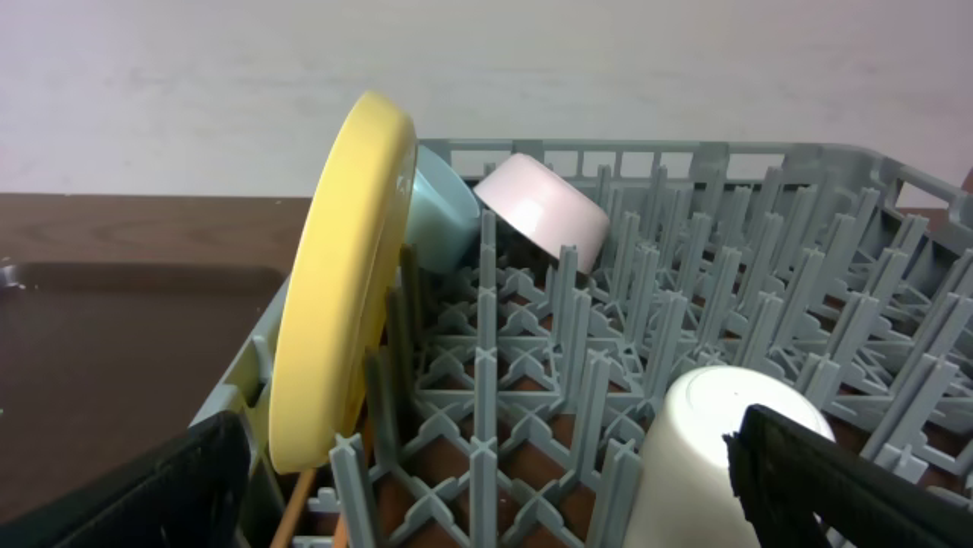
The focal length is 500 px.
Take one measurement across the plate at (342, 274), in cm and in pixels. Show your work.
Physical size ≈ 15.2 cm
Edges: (294, 471), (385, 100)
Apparent size = sqrt((385 - 294)^2 + (471 - 100)^2) = 382 px
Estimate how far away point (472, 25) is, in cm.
51.2
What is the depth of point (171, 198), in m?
0.61
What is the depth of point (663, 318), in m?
0.29
